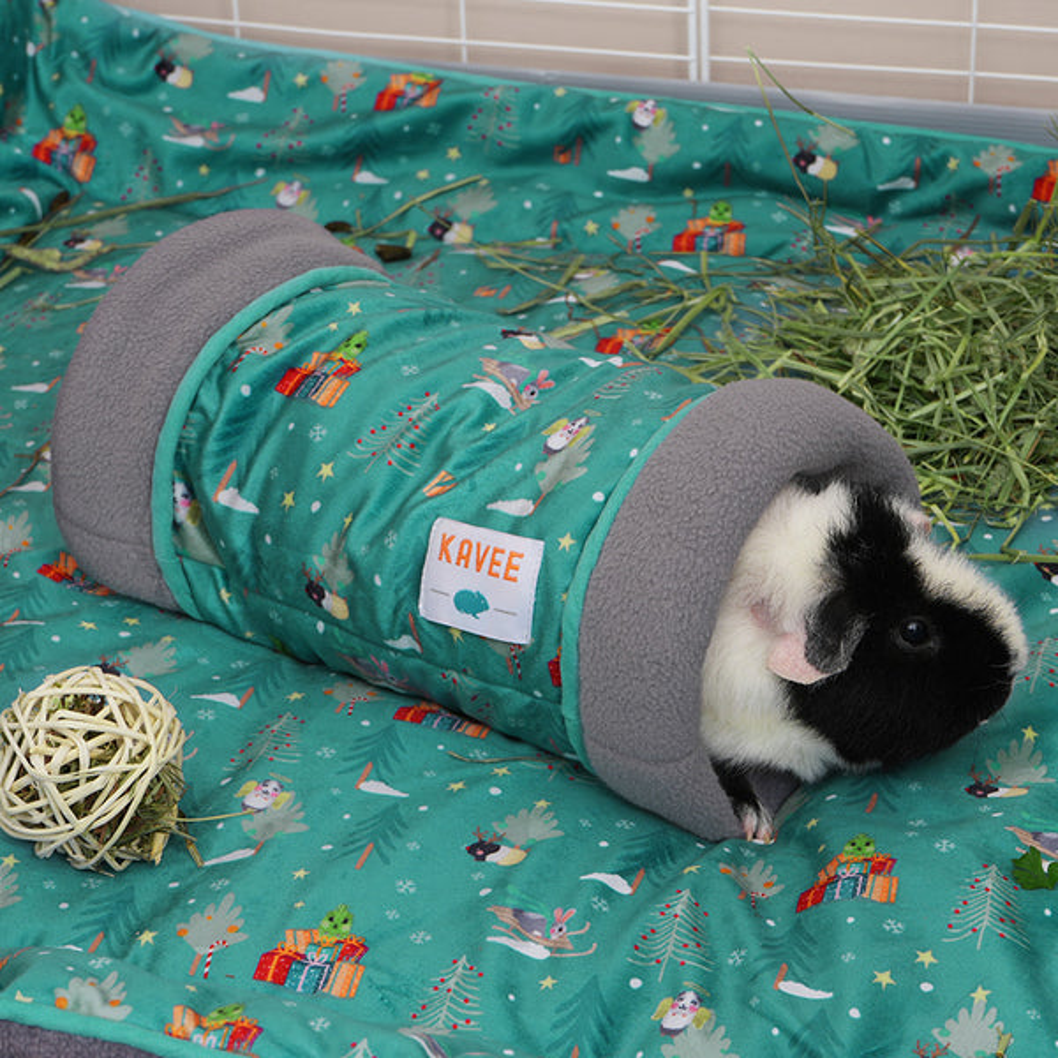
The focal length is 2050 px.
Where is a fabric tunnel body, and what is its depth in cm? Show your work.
Position in the image: (434, 492)
Opposite edges: (67, 372), (716, 591)
Span in pixels = sqrt((716 - 67)^2 + (591 - 372)^2) = 685 px
Real span: about 23.7 cm
Depth = focal length * real span / span in pixels = 2050 * 23.7 / 685 = 70.9 cm
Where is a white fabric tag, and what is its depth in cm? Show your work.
Position in the image: (480, 581)
Opposite edges: (429, 543), (531, 616)
Span in pixels = sqrt((531 - 429)^2 + (616 - 543)^2) = 125 px
Real span: about 4.1 cm
Depth = focal length * real span / span in pixels = 2050 * 4.1 / 125 = 67.2 cm
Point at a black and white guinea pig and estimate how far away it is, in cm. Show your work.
Position in the image: (849, 642)
Opposite edges: (711, 752), (961, 558)
Span in pixels = sqrt((961 - 711)^2 + (752 - 558)^2) = 316 px
Real span: about 10.2 cm
Depth = focal length * real span / span in pixels = 2050 * 10.2 / 316 = 66.2 cm
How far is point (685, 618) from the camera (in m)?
0.630
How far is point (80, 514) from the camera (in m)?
0.775
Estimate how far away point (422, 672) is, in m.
0.711
